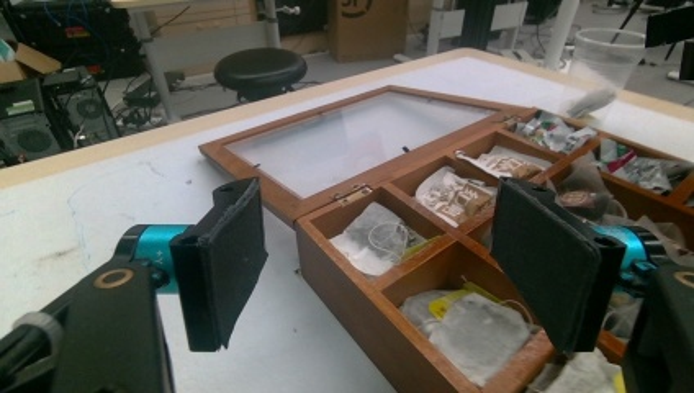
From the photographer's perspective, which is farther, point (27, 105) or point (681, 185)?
point (27, 105)

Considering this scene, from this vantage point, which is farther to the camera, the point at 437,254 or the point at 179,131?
the point at 179,131

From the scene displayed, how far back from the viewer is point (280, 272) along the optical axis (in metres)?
0.24

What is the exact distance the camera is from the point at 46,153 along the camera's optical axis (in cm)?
120.6

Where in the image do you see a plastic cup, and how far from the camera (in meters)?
(608, 54), 0.357 meters

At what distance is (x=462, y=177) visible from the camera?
25.8cm

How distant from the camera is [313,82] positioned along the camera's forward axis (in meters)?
2.27

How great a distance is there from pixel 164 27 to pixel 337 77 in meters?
1.07

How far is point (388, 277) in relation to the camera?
17.5 centimetres

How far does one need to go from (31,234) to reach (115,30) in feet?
8.41

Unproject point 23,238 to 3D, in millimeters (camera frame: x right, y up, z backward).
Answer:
(-250, -32, -273)

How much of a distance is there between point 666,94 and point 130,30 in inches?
130.51

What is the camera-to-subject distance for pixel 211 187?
32.2 centimetres

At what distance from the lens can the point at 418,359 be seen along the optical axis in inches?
5.81

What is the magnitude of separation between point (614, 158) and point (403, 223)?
0.18 metres

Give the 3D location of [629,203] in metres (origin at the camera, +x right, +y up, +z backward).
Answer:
(0.185, -0.005, -0.231)

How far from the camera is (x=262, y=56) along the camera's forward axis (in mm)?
1261

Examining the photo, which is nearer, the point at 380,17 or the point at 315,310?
the point at 315,310
